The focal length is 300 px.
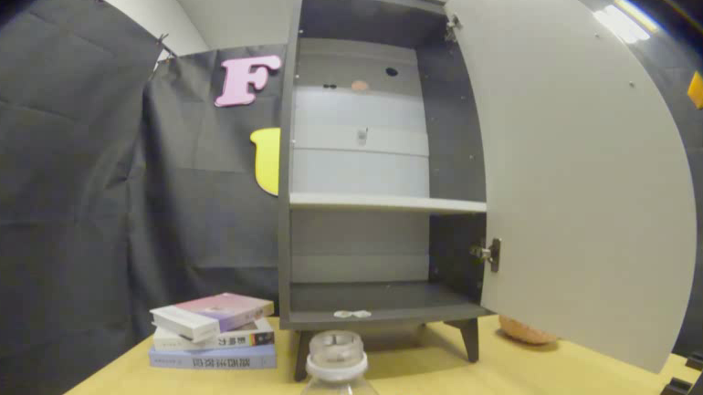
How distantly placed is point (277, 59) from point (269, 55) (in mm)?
78

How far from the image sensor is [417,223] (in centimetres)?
75.1

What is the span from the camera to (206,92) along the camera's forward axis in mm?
1155

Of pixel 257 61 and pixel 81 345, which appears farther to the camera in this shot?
pixel 257 61

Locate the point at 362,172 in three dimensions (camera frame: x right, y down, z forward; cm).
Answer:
(3.0, -7.4, 75.9)

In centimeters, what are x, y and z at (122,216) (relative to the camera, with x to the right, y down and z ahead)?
(-82.2, 3.5, 82.1)

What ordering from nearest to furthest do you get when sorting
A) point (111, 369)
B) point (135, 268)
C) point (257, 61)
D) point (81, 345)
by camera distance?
point (111, 369)
point (81, 345)
point (135, 268)
point (257, 61)

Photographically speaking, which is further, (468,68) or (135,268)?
(135,268)

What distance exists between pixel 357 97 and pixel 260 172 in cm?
46.6

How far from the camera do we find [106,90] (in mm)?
811

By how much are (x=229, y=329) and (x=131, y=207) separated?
0.72m

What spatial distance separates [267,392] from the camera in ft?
1.20

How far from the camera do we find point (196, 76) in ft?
3.90

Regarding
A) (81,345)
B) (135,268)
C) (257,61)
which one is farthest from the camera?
(257,61)

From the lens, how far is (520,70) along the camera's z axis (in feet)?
1.31

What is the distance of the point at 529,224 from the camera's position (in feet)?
1.31

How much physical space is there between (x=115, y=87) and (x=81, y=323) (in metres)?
1.07

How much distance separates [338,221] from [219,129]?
73.2cm

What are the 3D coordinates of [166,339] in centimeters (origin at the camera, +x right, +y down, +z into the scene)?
(-35.6, 29.6, 41.1)

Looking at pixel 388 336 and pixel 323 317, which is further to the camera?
pixel 388 336

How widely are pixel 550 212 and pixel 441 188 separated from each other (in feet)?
1.19

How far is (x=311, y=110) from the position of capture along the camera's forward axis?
767 millimetres

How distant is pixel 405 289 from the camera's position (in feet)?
2.06
